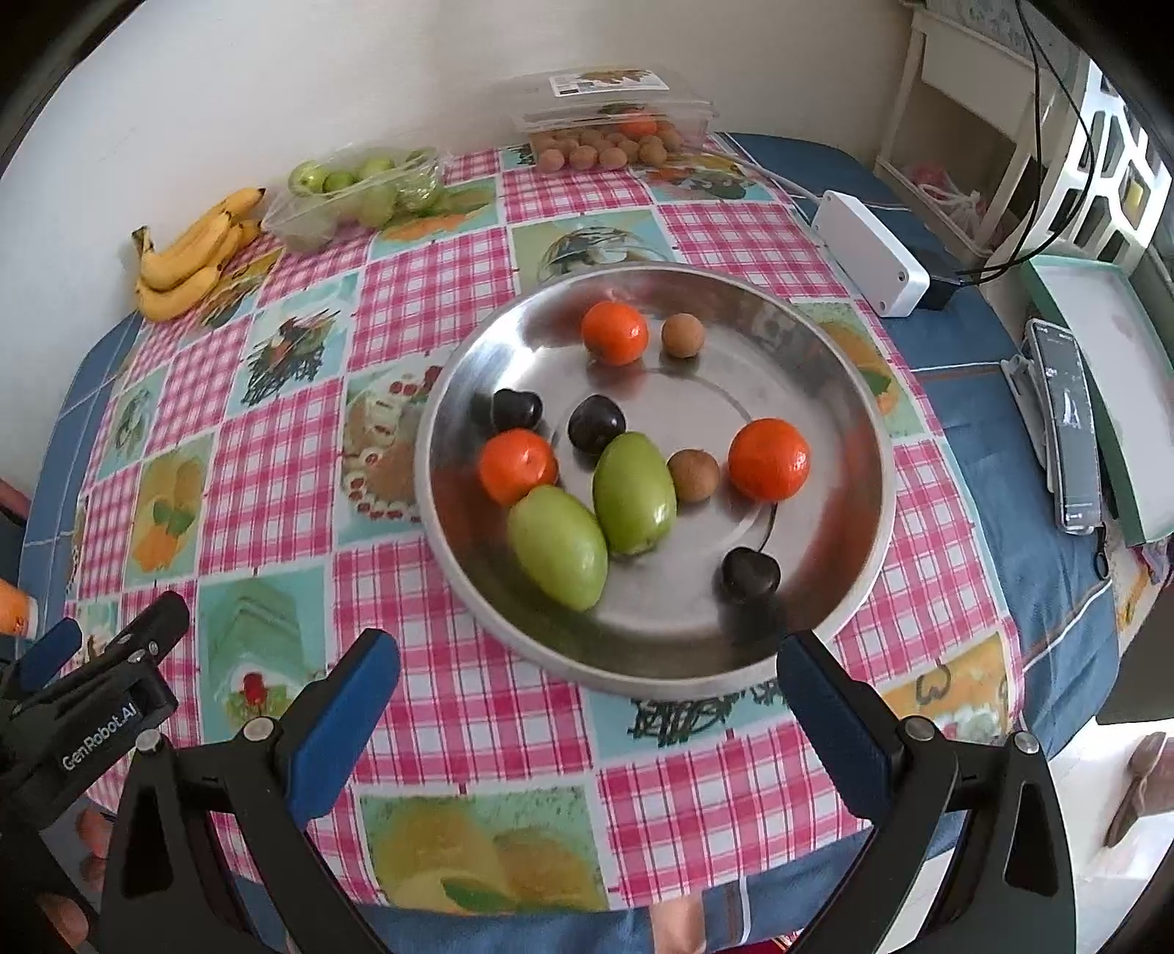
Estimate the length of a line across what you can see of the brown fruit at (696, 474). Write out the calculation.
Physical size ≈ 2.5 cm
Edges: (688, 449), (704, 499)
Apparent size = sqrt((704 - 688)^2 + (499 - 449)^2) = 52 px
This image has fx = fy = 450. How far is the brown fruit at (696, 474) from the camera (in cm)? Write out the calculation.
Distance = focal length * physical size / apparent size = 450 * 2.5 / 52 = 21.6 cm
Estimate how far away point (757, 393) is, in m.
0.239
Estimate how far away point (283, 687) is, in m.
0.191
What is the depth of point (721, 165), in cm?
34.9
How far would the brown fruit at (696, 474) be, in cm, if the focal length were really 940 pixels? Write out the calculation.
Distance = focal length * physical size / apparent size = 940 * 2.5 / 52 = 45.2 cm
